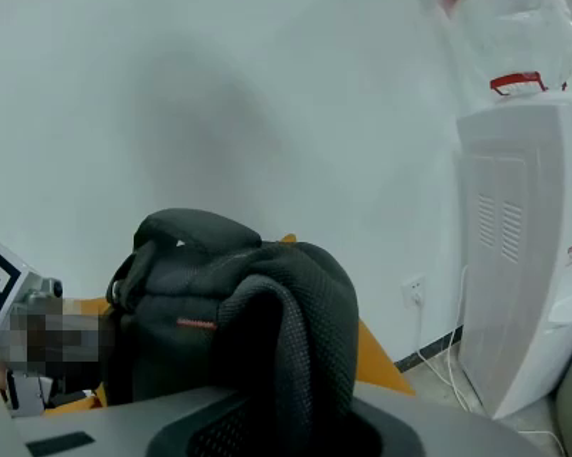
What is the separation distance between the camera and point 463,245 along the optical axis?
533mm

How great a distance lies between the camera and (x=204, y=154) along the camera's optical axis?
41.5 centimetres

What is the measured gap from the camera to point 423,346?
0.614 metres

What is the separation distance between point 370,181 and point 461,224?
32.4 centimetres

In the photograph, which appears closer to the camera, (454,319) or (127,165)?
(127,165)

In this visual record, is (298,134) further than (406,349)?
No

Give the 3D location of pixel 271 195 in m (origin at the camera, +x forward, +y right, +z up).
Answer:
(0.449, -0.031, 0.068)

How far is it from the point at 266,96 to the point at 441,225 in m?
0.532

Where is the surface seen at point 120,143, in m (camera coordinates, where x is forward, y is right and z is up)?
(0.383, -0.341, 0.191)

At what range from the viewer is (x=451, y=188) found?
49.4 cm

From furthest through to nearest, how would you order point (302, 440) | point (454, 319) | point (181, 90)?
1. point (454, 319)
2. point (181, 90)
3. point (302, 440)

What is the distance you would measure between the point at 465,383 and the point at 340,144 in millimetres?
873

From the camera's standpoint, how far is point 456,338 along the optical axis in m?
0.613

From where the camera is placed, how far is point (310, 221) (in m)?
0.471

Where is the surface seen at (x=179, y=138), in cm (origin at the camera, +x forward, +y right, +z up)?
(40.2, -20.8, 18.4)

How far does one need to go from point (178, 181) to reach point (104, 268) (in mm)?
287

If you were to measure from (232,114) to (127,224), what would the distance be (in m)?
0.320

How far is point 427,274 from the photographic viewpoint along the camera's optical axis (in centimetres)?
54.3

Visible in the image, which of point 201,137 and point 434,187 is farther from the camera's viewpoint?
point 434,187

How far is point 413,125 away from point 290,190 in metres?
0.329

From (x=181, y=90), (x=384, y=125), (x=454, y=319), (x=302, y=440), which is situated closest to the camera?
(x=302, y=440)

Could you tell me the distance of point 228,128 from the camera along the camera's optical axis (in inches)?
16.20

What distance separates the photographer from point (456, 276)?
21.99 inches
